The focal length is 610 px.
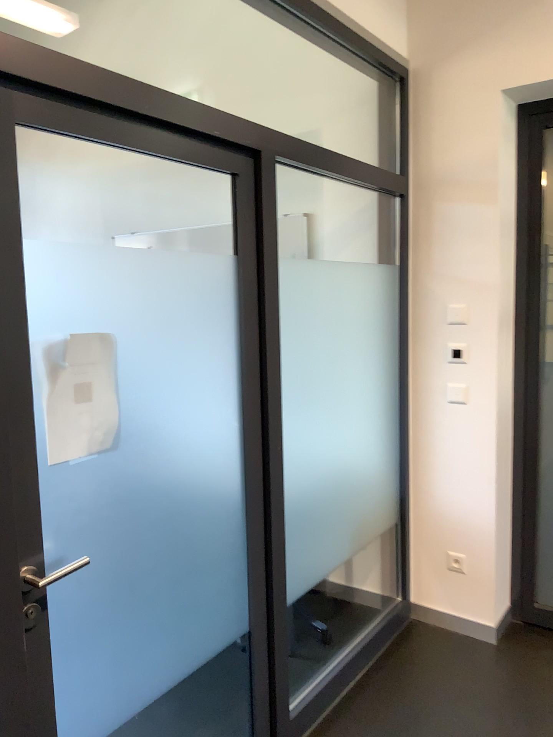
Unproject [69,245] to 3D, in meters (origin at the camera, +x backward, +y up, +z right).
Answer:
(-1.42, 0.27, -0.48)

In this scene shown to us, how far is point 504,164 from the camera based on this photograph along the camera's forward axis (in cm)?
268

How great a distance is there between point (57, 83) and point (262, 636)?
1.69m

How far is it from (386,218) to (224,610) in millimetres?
1879

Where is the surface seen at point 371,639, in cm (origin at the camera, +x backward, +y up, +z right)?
(-270, -122, 42)

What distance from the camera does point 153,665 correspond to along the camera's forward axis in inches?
65.5

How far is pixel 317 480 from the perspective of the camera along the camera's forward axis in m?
2.30

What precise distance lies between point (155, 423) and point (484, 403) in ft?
5.51

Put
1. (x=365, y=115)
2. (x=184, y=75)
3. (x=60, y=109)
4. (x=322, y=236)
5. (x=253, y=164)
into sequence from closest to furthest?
(x=60, y=109)
(x=253, y=164)
(x=365, y=115)
(x=322, y=236)
(x=184, y=75)

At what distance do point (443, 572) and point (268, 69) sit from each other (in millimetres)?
2713

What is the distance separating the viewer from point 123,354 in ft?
5.09

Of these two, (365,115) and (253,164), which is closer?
(253,164)

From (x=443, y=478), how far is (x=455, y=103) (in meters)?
1.69

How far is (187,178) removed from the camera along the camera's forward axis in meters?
3.62

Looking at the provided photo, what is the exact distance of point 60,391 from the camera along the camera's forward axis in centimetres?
140

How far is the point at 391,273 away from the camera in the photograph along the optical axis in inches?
116

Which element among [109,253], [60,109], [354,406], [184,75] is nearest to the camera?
[60,109]

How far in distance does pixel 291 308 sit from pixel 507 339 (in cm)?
119

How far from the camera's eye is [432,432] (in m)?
2.91

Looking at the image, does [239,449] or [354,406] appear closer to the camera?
[239,449]

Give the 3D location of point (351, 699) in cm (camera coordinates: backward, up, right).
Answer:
(-244, -135, 30)

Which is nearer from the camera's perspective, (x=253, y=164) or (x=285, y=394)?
(x=253, y=164)

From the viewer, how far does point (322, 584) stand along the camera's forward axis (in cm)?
309
